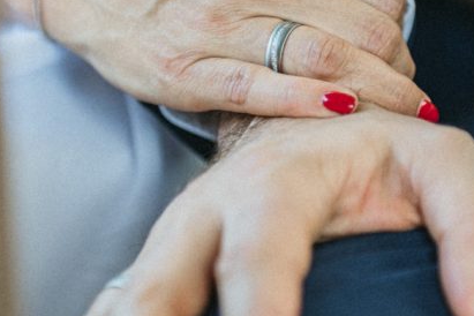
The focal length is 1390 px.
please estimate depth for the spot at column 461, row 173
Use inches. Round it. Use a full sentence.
In this image, the depth of the spot at column 461, row 173 is roughly 17 inches.

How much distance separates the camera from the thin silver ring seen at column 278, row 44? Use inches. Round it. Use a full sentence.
The camera is separated from the thin silver ring seen at column 278, row 44 by 20 inches.

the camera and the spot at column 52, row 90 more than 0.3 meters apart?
yes

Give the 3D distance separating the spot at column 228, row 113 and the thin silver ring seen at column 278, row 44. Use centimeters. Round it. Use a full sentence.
A straight line from the spot at column 228, row 113 to the thin silver ring seen at column 278, row 44 would be 4 centimeters long.

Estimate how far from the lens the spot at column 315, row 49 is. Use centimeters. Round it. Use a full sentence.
Measured from the camera, the spot at column 315, row 49 is 50 centimeters away.

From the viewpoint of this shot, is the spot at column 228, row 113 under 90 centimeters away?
yes

